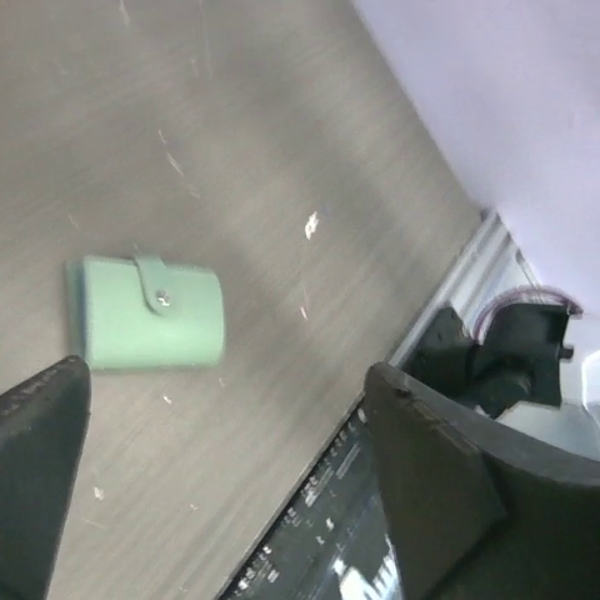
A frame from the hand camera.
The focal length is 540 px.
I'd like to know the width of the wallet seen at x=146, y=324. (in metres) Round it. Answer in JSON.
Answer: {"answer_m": 0.08}
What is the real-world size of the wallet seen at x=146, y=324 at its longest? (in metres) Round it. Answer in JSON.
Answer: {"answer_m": 0.11}
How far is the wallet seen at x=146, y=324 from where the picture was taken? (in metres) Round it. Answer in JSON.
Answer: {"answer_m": 0.36}
